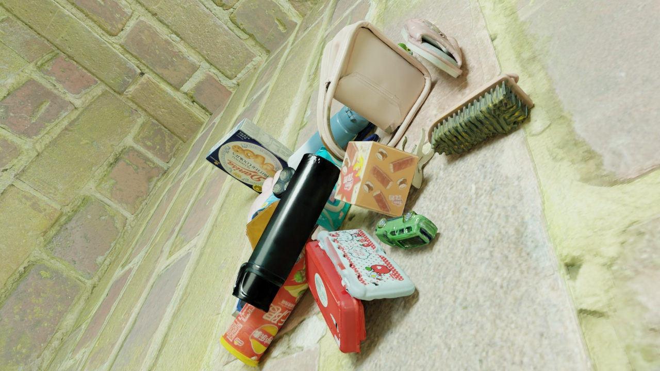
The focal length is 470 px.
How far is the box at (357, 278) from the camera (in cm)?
64.3
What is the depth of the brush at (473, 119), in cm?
64.7
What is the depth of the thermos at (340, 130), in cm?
100.3
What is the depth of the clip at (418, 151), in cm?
71.7
